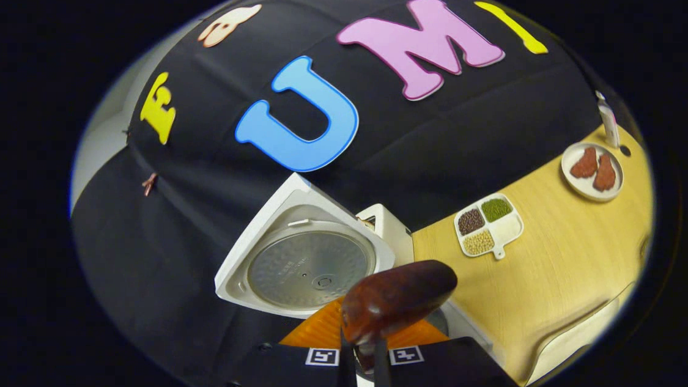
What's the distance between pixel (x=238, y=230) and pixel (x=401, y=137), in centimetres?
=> roughly 61.2 centimetres
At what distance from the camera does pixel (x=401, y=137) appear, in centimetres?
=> Somewhere near 46.6 centimetres.
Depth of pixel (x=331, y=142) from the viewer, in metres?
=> Maybe 0.494 metres.
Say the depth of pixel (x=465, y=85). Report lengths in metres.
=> It's roughly 0.346 metres from the lens.
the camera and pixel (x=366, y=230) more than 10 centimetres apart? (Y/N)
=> Y
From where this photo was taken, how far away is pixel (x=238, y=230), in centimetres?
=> It's about 60.4 centimetres away.
